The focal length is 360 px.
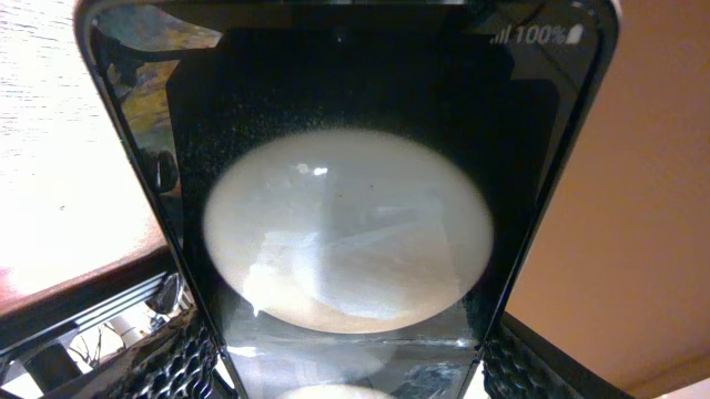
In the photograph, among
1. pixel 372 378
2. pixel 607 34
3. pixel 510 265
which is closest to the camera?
pixel 607 34

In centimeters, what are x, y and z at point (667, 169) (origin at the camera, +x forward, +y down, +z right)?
(68.3, -6.0, 59.8)

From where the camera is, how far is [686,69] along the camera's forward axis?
25.28 inches

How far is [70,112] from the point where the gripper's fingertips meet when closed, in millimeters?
157

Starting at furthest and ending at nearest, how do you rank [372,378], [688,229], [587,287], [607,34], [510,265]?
1. [587,287]
2. [688,229]
3. [372,378]
4. [510,265]
5. [607,34]

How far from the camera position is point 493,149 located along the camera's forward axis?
0.203 ft

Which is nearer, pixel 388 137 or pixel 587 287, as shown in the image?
pixel 388 137

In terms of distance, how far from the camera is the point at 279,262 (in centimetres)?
7.8

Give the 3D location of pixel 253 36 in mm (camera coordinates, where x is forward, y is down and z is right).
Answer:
(53, -24, -15)

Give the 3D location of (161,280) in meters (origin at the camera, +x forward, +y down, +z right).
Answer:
(0.359, 0.081, -0.195)

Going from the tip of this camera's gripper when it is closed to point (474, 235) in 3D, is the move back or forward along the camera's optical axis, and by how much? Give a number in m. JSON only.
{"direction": "back", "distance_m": 0.023}

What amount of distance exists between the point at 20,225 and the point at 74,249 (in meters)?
0.061

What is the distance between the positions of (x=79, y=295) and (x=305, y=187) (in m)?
0.316

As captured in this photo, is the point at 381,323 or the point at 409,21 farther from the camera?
the point at 381,323

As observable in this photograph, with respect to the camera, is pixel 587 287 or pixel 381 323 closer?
pixel 381 323

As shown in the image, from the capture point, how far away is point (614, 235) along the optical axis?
74.5 centimetres

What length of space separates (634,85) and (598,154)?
0.453 ft

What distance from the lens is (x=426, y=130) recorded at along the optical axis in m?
0.061

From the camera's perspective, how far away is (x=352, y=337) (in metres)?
0.092

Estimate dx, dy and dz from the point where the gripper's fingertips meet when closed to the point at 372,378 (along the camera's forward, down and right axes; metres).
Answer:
(0.008, 0.018, 0.006)

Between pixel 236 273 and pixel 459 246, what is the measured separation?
4.9 cm

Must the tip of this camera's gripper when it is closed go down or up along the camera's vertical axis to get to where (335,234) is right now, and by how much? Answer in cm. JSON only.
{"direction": "up", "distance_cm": 2.7}

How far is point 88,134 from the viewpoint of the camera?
0.175 meters

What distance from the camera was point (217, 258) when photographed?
3.06 inches

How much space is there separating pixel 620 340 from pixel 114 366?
99.8 centimetres

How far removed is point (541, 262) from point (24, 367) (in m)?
0.871

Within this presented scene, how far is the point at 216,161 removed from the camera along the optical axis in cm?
6.5
